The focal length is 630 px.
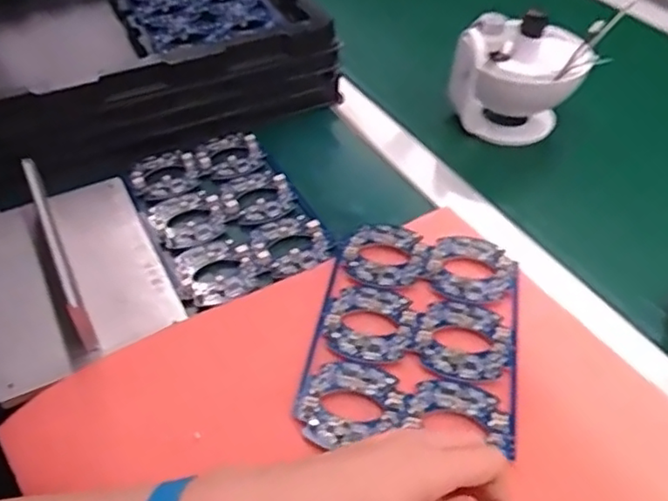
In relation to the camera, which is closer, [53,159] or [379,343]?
[379,343]

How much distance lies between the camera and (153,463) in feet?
1.260

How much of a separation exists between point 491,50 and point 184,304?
37.8 cm

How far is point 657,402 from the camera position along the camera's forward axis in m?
0.427

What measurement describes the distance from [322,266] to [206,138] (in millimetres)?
211

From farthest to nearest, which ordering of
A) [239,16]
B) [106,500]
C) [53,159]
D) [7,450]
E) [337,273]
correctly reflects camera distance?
1. [239,16]
2. [53,159]
3. [337,273]
4. [7,450]
5. [106,500]

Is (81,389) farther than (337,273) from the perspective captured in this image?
No

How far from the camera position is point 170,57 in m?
0.579

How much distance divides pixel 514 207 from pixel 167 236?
37.2 centimetres

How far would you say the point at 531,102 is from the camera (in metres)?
0.613

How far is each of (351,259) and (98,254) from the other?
0.679ft

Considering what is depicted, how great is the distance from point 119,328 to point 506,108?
416mm

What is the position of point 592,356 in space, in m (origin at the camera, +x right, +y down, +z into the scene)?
(0.179, 0.074, 0.448)

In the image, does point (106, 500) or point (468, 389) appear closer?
point (106, 500)

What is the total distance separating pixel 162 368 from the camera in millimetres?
420

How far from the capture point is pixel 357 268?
48.9 cm

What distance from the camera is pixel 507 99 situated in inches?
24.27

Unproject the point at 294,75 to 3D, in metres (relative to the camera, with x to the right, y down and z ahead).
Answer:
(-0.040, -0.174, 0.633)

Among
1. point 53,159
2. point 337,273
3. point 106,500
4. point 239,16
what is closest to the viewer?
point 106,500

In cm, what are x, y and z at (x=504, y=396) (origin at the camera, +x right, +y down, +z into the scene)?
(11.0, 9.5, 41.3)

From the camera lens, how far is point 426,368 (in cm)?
42.7

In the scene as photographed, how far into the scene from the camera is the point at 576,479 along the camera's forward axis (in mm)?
383

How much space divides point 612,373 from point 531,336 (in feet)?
0.187
